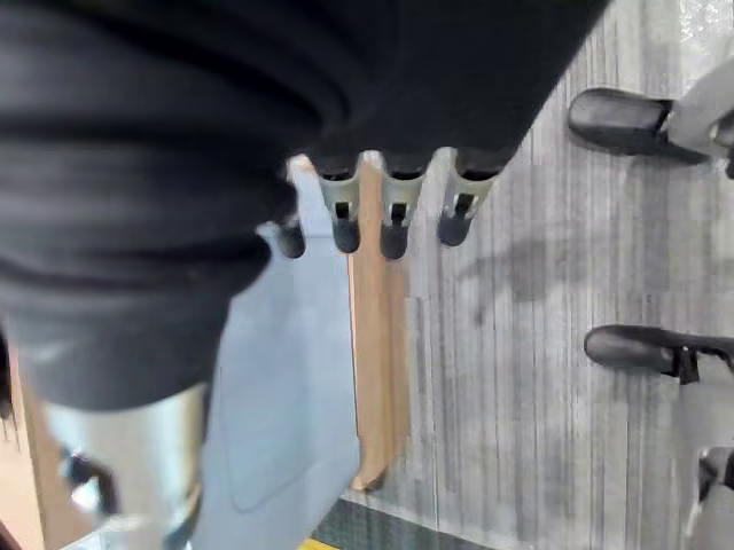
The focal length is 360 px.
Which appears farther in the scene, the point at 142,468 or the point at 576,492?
the point at 576,492

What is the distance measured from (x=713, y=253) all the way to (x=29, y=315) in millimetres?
663

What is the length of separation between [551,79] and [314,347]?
1.193 ft

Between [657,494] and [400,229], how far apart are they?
65.7 cm

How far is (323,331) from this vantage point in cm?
42.5

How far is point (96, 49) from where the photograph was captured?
1.70 inches

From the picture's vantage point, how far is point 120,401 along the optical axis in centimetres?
7.5

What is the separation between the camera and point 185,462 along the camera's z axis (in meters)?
0.099

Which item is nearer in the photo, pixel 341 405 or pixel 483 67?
pixel 483 67

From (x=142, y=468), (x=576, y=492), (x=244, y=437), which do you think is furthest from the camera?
(x=576, y=492)

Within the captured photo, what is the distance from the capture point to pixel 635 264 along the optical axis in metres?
0.511

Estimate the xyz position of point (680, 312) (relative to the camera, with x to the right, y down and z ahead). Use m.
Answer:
(0.451, 0.027, 0.492)

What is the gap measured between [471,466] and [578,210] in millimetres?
488

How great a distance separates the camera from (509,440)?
0.643 m

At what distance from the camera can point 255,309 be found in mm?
326

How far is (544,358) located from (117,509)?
2.048 ft

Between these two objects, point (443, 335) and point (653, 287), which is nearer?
point (653, 287)

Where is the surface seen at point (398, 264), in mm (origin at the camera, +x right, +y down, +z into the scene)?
(82, -47, 598)

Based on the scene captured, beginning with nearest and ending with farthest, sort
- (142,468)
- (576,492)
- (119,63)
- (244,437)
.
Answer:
(119,63) → (142,468) → (244,437) → (576,492)

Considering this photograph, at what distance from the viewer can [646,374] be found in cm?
52.4

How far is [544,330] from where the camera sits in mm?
588

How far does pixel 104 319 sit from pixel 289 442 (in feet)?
1.145

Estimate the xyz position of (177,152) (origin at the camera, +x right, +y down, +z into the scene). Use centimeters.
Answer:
(-2.5, -2.1, 5.4)
